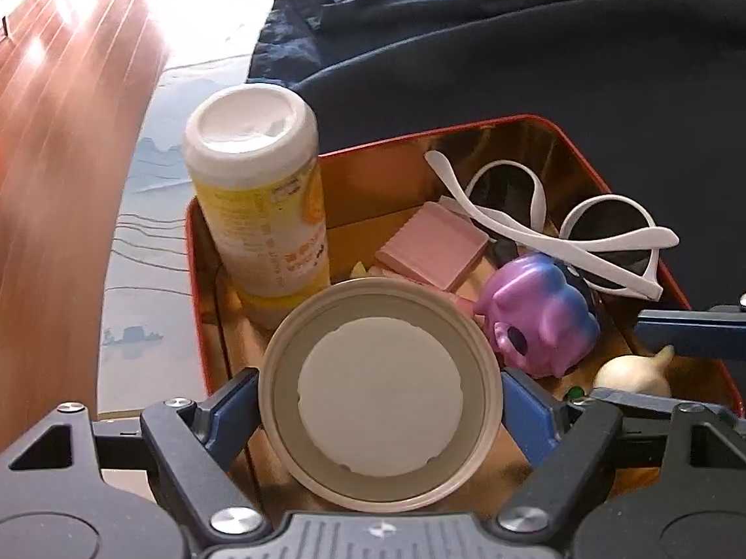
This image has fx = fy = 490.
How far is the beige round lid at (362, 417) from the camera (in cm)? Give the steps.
Physical size ~ 6.9 cm
Opposite edges: (307, 488), (451, 304)
Size in pixels = sqrt((451 - 307)**2 + (488 - 304)**2) = 234 px
Depth = focal length * physical size / size in pixels = 490 * 6.9 / 234 = 14.4 cm
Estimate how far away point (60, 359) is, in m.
1.01
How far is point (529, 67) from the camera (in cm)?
34.1
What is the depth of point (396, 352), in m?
0.14
